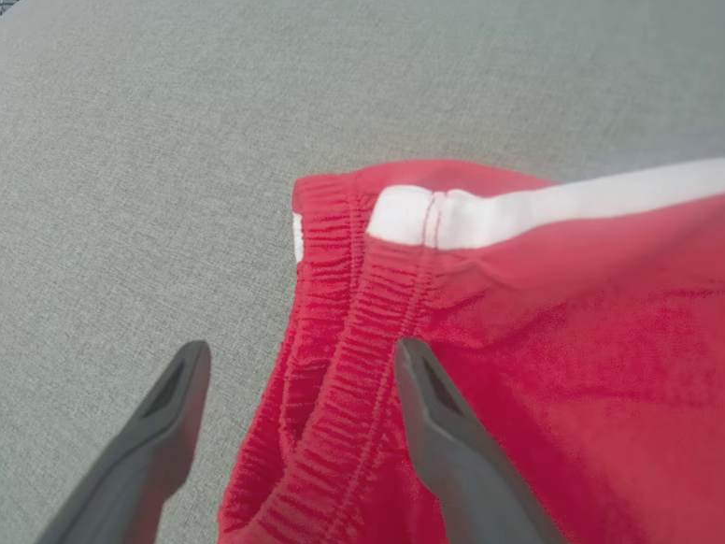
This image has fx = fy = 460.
Question: How do the spot at pixel (134, 269) and the spot at pixel (69, 139) compare, which is closer to the camera?
(A) the spot at pixel (134, 269) (B) the spot at pixel (69, 139)
Answer: (A)

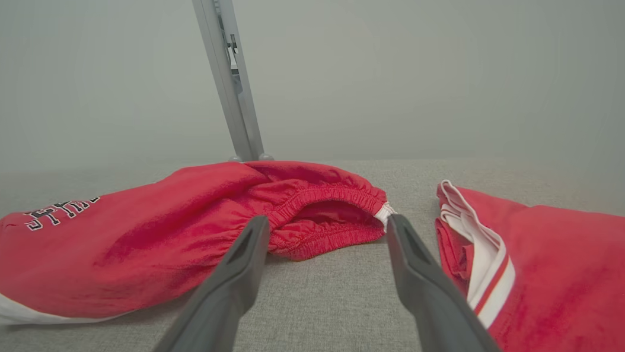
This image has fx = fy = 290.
Question: How do the folded garment near (585, 287) and the spot at pixel (178, 133) compare, which is closer to the camera?
(A) the folded garment near (585, 287) (B) the spot at pixel (178, 133)
Answer: (A)

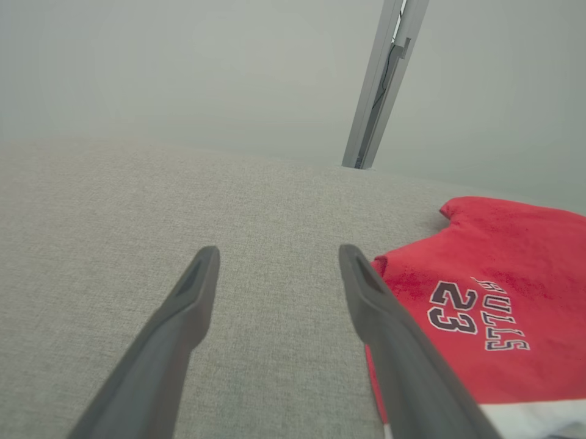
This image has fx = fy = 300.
Question: How do the post near (378, 85) and the spot at pixel (152, 185) compare, which is closer to the camera?
(A) the post near (378, 85) (B) the spot at pixel (152, 185)
Answer: (B)

